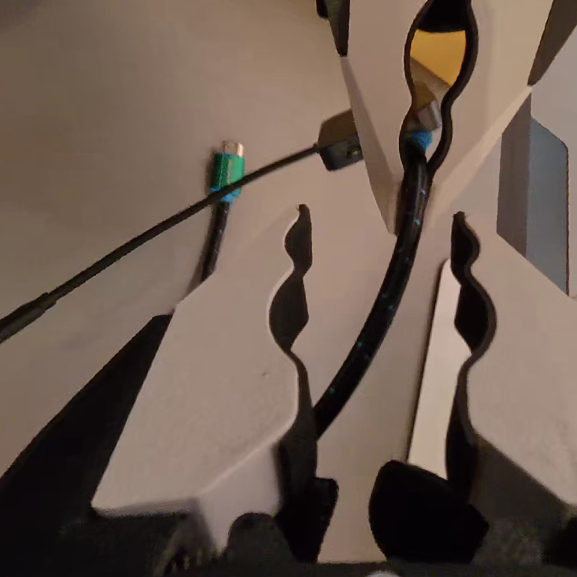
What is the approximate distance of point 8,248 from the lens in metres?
0.29

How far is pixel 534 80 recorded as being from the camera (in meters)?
0.14

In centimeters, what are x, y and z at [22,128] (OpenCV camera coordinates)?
(-13.9, -8.9, 30.0)

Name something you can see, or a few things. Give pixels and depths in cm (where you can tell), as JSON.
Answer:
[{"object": "small dark switch", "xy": [338, 149], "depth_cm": 23.7}, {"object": "cable", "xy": [386, 312]}, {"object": "thin black lead", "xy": [143, 238], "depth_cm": 30.3}]

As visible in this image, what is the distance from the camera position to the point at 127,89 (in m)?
0.33

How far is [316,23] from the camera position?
41.1 cm

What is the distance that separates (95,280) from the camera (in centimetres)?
30.0

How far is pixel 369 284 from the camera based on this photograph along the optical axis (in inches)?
15.09

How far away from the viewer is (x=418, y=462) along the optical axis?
364 millimetres

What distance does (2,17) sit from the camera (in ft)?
1.01

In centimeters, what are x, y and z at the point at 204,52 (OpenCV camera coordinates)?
(-5.4, -16.7, 35.8)
